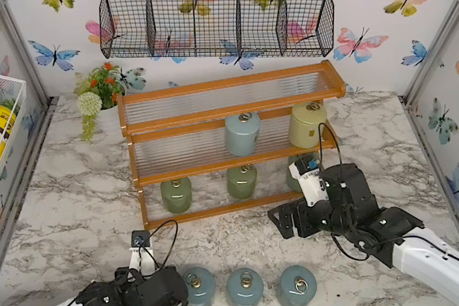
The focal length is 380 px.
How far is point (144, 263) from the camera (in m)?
0.72
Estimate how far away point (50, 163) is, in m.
1.09
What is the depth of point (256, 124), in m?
0.86
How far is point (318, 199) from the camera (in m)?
0.73
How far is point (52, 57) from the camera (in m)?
1.15
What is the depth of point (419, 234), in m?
0.56
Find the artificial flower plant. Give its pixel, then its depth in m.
(99, 88), 1.053 m
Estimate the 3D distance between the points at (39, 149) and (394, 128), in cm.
106.1
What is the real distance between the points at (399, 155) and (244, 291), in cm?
62.7
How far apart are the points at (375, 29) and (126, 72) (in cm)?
73.6
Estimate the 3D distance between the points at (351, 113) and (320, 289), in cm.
56.9
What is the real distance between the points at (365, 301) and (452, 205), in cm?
41.5
